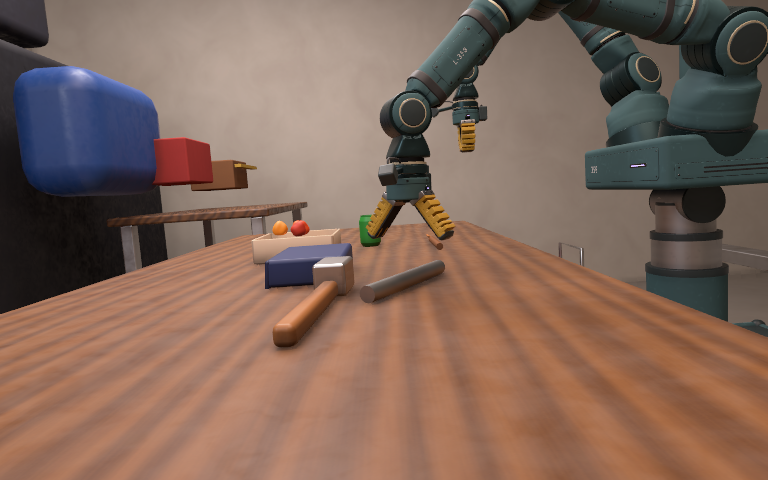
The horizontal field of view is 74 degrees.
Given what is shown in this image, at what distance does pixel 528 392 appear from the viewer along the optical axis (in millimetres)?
383

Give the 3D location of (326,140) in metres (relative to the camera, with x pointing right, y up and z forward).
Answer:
(-0.463, 0.802, 4.077)

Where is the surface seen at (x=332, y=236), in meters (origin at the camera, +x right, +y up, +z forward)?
(-0.124, 0.008, 1.215)

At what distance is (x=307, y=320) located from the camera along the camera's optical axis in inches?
23.06

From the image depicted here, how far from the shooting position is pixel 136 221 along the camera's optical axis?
2388 millimetres

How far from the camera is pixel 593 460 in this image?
0.939ft

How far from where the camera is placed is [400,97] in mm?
768

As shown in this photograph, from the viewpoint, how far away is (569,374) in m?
0.413

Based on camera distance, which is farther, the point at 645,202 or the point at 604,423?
the point at 645,202

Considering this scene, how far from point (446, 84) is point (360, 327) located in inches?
16.38

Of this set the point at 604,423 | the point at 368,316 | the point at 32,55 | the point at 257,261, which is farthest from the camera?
the point at 32,55

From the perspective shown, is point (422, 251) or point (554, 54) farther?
point (554, 54)

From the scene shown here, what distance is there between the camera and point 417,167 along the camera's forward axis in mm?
782

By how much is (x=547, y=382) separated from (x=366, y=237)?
105.8cm

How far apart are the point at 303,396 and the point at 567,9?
79.6 cm

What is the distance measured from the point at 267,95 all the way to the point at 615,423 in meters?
4.072

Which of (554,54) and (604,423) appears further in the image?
(554,54)

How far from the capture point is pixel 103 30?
398.8cm

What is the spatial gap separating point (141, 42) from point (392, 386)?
173.29 inches

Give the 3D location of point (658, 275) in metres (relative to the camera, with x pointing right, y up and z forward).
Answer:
(0.610, -0.079, 1.124)

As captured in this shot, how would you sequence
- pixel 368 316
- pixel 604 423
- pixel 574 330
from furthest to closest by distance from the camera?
pixel 368 316
pixel 574 330
pixel 604 423

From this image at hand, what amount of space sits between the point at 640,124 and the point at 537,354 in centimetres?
92.3

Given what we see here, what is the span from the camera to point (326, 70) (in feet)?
13.197
